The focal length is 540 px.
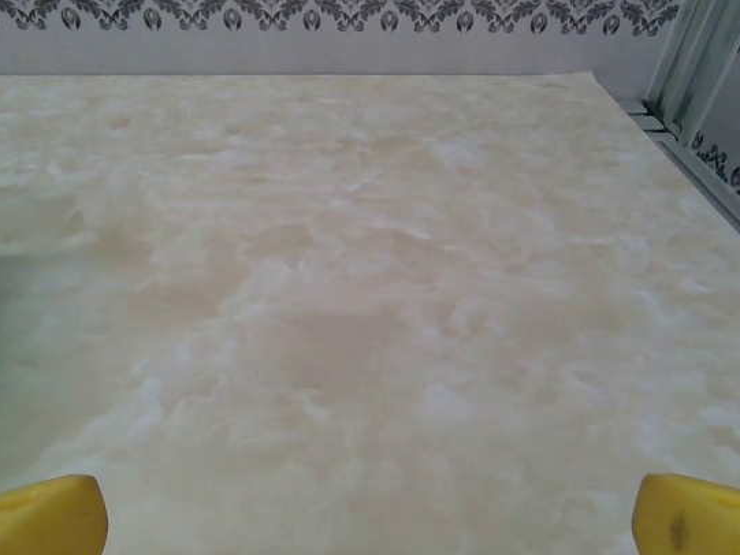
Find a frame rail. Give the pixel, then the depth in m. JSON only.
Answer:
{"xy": [714, 186], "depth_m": 0.386}

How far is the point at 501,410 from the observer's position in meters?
0.207

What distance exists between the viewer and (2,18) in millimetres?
400

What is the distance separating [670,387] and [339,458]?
13.9 centimetres

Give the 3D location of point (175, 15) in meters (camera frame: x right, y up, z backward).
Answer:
(-0.146, 0.197, -0.409)

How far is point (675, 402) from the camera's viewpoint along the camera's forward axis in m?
0.213

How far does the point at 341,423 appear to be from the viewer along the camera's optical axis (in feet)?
0.658

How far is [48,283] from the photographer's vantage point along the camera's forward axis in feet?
0.825

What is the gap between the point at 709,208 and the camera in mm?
319

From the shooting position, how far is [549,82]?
0.451 meters

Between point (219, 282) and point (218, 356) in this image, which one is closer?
point (218, 356)

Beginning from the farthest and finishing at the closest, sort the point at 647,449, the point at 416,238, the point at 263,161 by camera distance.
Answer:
the point at 263,161
the point at 416,238
the point at 647,449

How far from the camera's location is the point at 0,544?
67 millimetres

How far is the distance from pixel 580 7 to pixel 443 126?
0.535 feet

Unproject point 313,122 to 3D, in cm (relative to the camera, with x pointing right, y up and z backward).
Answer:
(-3.9, 10.8, -38.1)

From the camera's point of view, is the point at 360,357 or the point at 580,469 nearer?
the point at 580,469

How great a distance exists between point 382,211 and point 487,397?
0.430 feet

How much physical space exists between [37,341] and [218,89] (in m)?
0.257
